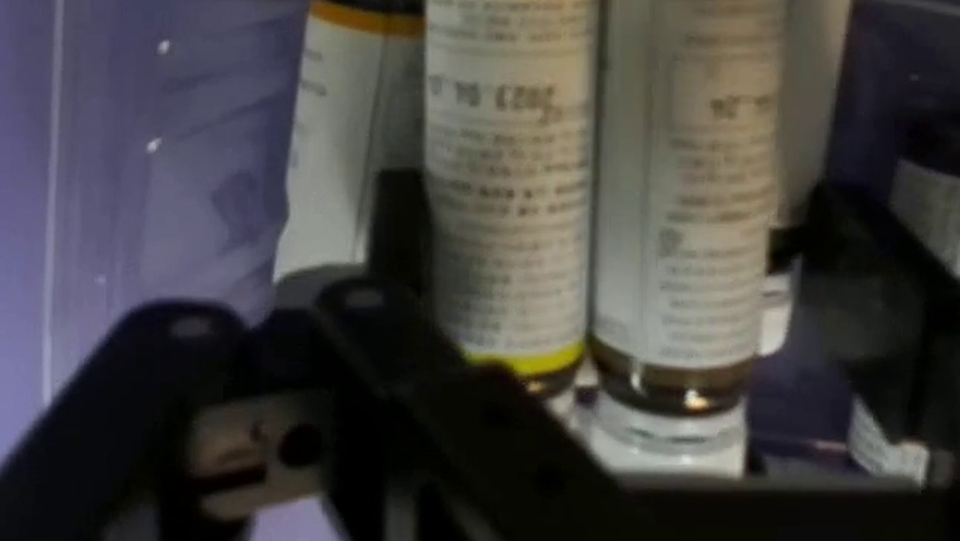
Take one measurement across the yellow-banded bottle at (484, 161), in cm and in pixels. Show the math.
Physical span ≈ 2.3 cm
Edges: (425, 160), (592, 165)
Span in the image = √((592 - 425)² + (165 - 160)²) = 167 px
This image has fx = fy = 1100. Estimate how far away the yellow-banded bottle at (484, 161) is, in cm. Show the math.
Distance = focal length × physical span / span in the image = 1100 × 2.3 / 167 = 15.1 cm
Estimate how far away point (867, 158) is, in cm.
18.1
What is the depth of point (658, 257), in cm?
14.8
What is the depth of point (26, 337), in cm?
21.5
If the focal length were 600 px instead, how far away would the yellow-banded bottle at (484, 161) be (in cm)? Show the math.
Distance = focal length × physical span / span in the image = 600 × 2.3 / 167 = 8.3 cm
